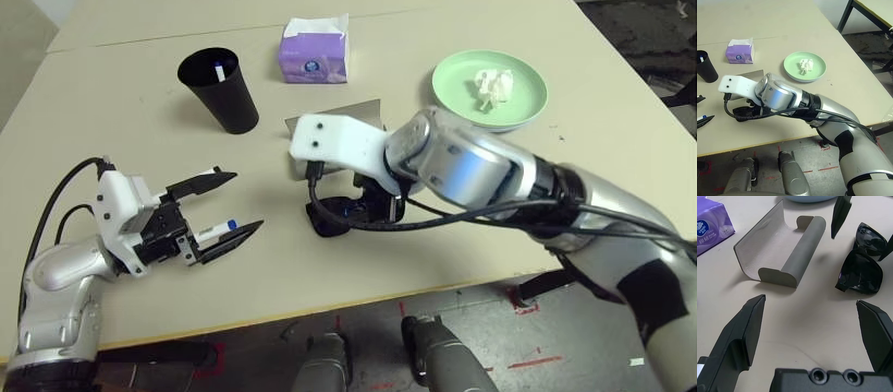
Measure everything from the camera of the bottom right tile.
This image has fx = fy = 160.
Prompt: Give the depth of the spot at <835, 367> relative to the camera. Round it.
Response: 15cm

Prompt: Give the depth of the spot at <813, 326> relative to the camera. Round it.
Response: 18cm

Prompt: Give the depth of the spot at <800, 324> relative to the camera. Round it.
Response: 18cm

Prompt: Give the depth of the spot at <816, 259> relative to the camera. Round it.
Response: 26cm

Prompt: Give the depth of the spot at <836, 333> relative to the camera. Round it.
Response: 17cm

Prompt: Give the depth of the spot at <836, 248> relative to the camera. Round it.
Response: 27cm

